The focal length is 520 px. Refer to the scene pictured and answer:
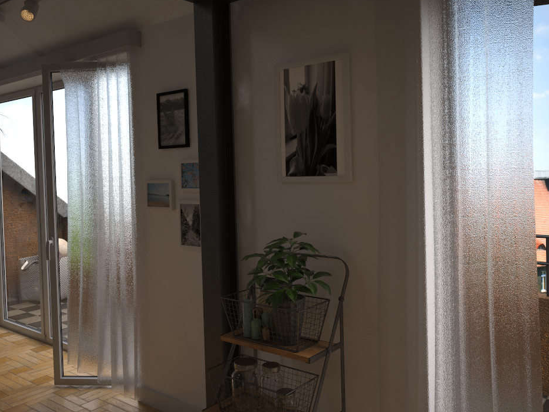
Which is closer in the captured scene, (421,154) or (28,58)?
(421,154)

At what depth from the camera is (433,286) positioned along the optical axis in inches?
84.5

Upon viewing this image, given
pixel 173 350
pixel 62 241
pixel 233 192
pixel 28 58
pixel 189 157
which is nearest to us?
pixel 233 192

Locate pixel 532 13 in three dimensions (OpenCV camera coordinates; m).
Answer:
(0.91, -0.68, 1.82)

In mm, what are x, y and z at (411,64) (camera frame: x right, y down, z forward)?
(550, -570, 2083)

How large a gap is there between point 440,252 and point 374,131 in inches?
23.0

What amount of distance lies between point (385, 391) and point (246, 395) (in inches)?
23.2

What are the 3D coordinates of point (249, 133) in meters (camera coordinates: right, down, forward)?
(-0.13, -0.38, 2.70)

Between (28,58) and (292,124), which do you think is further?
(28,58)

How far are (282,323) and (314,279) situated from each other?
0.39 metres

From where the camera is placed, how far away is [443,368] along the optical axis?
2065 millimetres

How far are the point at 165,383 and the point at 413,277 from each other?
1.87 meters

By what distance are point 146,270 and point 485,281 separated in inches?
81.6

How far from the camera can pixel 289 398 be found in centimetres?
216

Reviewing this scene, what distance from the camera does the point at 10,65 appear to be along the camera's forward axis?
424cm

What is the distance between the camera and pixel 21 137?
4.76 meters

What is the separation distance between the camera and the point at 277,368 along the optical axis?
2.26 m

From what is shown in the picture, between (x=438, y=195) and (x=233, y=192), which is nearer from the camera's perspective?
(x=438, y=195)

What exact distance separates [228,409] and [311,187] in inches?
41.5

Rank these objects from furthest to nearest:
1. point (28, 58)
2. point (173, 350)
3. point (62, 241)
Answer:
point (28, 58), point (62, 241), point (173, 350)

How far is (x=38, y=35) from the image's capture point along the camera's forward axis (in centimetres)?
370

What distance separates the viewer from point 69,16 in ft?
11.1

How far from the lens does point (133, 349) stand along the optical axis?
134 inches
